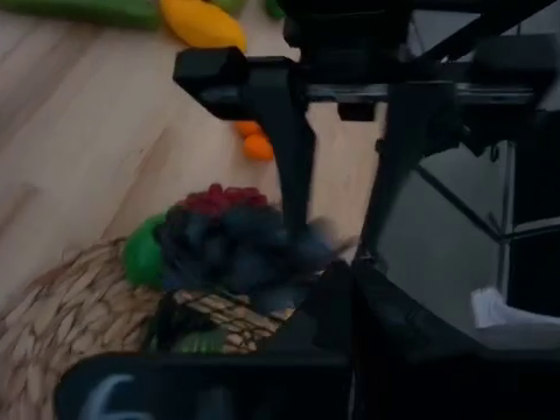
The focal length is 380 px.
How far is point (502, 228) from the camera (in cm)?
257.0
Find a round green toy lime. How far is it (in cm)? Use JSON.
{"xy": [142, 257], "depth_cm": 35.5}
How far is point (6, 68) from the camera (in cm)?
37.5
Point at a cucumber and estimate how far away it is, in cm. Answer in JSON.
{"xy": [134, 16], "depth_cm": 44.0}
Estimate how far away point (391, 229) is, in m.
1.924
